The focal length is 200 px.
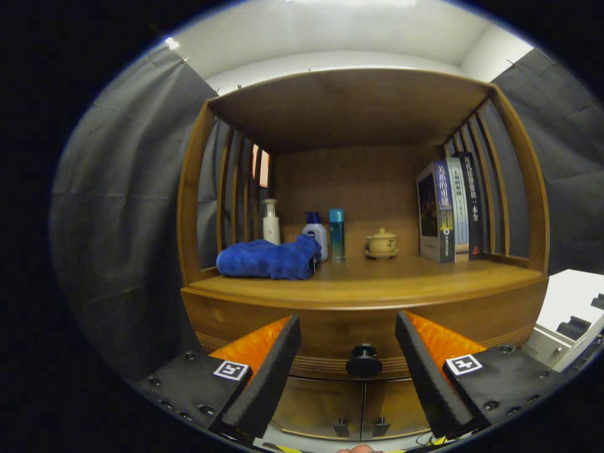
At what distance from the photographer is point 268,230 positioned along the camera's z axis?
0.538 m

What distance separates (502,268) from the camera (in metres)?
0.196

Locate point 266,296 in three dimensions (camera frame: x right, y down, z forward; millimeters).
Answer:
(-48, 98, 238)

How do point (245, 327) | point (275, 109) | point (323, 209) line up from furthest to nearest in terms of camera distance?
point (323, 209) → point (275, 109) → point (245, 327)

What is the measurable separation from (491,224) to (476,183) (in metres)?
0.106

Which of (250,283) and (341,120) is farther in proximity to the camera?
(341,120)

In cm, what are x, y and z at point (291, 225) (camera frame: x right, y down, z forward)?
(-3.2, -0.3, 61.1)

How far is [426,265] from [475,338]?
20.5 centimetres

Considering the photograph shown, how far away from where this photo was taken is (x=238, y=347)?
3.76 inches

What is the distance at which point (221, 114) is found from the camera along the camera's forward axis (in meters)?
0.353

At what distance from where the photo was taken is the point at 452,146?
0.405m

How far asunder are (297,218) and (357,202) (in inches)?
7.20

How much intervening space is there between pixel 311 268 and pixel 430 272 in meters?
0.206

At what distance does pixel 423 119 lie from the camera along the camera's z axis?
1.146 feet

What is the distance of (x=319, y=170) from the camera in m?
0.588

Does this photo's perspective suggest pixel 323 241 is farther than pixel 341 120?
Yes

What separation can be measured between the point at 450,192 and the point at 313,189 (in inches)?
14.99

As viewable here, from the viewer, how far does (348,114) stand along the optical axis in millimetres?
382

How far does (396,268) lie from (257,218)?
371mm

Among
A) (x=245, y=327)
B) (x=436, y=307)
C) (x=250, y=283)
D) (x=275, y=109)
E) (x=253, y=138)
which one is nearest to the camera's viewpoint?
(x=436, y=307)

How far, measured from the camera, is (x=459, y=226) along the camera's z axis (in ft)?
1.021

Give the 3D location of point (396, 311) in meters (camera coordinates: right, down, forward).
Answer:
(0.093, 0.103, 0.177)
